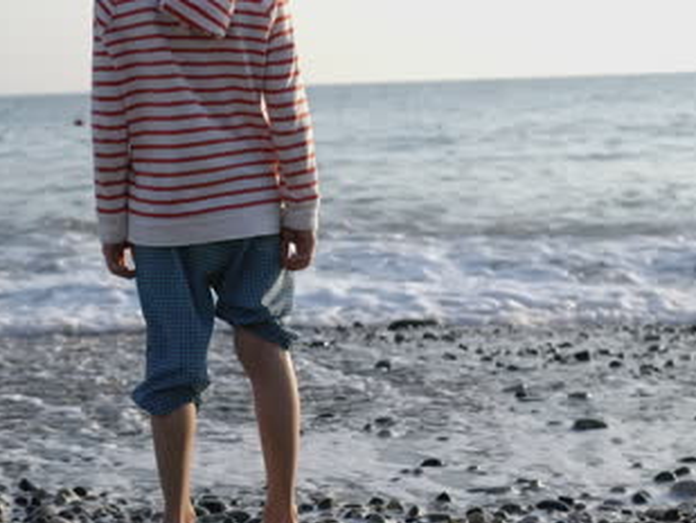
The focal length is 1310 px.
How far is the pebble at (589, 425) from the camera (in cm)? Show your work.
Opposite edges: (570, 427), (607, 423)
Real size ≈ 15.3 cm
Apparent size = √((607 − 570)² + (427 − 423)²) = 37 px
Depth = focal length × real size ÷ apparent size = 1310 × 15.3 ÷ 37 = 541.7 cm
